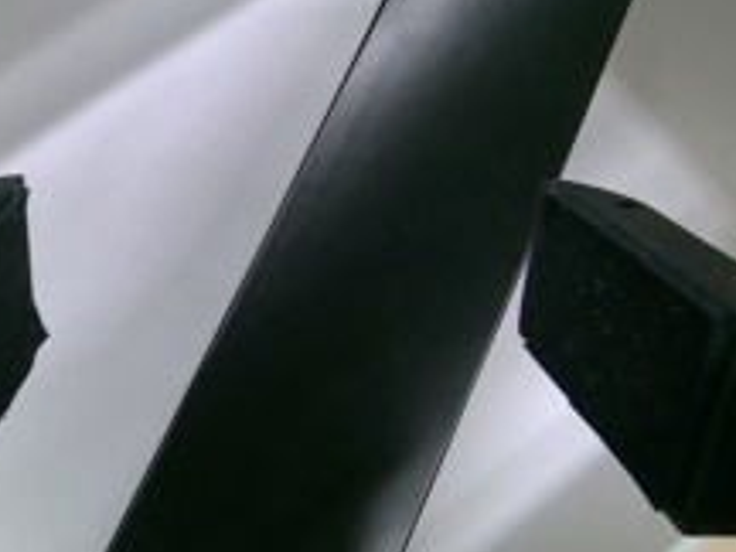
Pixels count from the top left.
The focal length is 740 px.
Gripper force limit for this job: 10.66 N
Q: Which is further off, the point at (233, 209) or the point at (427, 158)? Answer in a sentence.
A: Looking at the point at (233, 209) and the point at (427, 158), the one further back is the point at (233, 209).
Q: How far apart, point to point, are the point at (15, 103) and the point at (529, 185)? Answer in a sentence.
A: The point at (529, 185) lies at a distance from the point at (15, 103) of about 141mm.
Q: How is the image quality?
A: The image is soft and low in detail, with glare on the shiny surfaces.
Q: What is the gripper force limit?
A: The gripper force limit is 10.66 N.
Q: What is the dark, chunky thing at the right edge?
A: Probably a gripper finger
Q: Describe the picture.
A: A wide, glossy black strip runs diagonally across a pale, shiny surface, between two dark gripper fingers at the left and right edges.
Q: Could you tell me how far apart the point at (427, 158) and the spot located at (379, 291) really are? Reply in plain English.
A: Straight-line distance, the point at (427, 158) to the spot located at (379, 291): 29mm.
